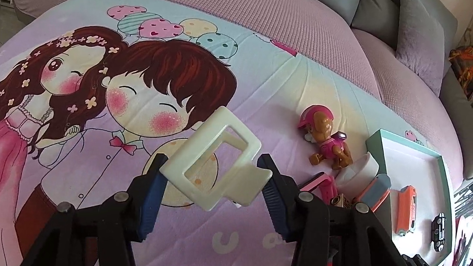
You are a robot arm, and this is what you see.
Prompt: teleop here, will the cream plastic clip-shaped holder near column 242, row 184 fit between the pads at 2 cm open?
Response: no

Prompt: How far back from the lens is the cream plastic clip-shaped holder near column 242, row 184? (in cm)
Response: About 9.9 cm from the camera.

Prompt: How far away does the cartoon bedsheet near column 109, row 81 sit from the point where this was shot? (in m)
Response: Roughly 0.192 m.

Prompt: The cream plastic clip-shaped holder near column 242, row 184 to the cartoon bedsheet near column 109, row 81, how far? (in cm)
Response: It's about 16.8 cm.

